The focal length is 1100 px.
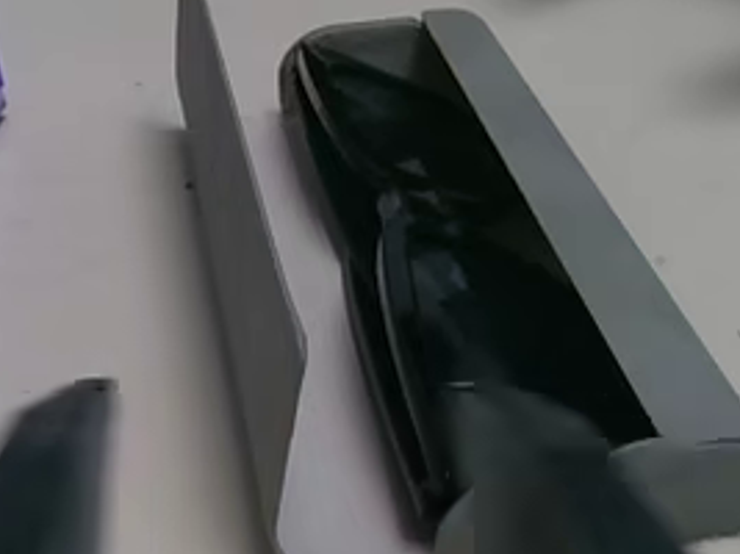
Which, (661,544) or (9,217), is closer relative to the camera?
(661,544)

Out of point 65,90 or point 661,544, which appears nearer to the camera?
point 661,544

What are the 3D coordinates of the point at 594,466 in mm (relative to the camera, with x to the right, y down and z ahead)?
(21, 18, 107)

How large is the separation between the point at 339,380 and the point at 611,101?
0.13 meters

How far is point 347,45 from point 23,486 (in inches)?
8.00

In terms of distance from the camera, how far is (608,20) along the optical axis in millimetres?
347

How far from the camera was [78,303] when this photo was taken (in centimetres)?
23.8

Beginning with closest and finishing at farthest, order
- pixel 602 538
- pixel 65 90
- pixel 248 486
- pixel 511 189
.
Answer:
pixel 602 538
pixel 248 486
pixel 511 189
pixel 65 90

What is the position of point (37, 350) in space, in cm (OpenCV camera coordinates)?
(-7.1, 1.5, 22.5)

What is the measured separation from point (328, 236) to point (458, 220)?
4.2 cm

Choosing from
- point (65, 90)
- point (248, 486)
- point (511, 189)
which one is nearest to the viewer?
point (248, 486)

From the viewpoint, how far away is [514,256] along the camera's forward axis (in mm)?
217

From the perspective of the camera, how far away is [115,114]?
0.30 m

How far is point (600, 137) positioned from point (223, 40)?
11.8 centimetres

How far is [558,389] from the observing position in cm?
18.9

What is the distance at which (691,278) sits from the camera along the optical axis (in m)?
0.25

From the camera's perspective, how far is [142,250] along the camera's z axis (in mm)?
253

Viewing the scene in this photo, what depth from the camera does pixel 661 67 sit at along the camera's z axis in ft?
1.06

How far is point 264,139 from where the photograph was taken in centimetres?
28.7

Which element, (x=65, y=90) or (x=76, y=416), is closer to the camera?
(x=76, y=416)

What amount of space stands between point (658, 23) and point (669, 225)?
0.10m

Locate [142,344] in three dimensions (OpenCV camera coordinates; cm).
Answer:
(-4.9, 1.4, 22.8)

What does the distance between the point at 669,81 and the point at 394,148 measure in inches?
4.27
